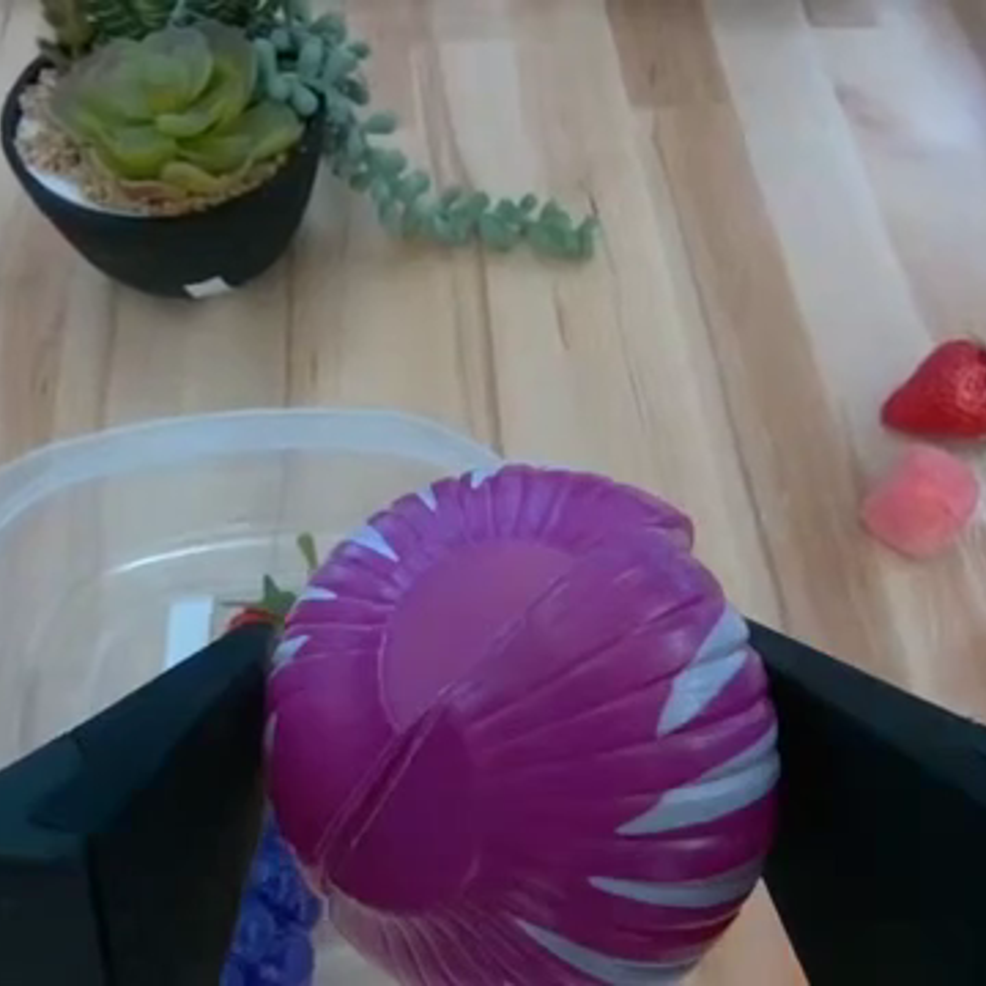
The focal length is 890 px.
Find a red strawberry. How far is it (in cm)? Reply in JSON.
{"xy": [962, 398], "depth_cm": 27.3}
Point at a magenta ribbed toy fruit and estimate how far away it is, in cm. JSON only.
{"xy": [524, 727], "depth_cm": 7.4}
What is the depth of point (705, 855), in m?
0.075
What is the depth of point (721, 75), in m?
0.372
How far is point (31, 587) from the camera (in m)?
0.268
